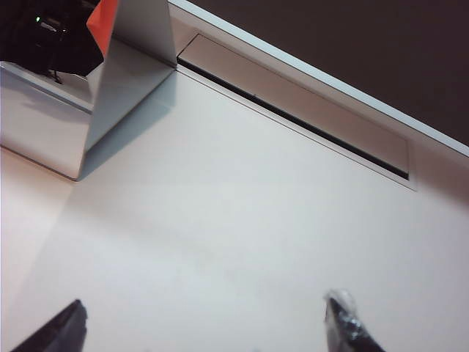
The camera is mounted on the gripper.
Question: distance left right from fingers to the orange cloth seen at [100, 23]? (Unit: centimeters)
Answer: Left: 9.0 centimetres.

Question: What forward distance along the approach axis separates the fingertips from the orange cloth? (Unit: centimeters)
Answer: 18.5 centimetres.

Question: For the orange cloth, give the up-or-down offset from the gripper's boresight in the wrist image. (Unit: centimeters)
Answer: Up: 5.0 centimetres.

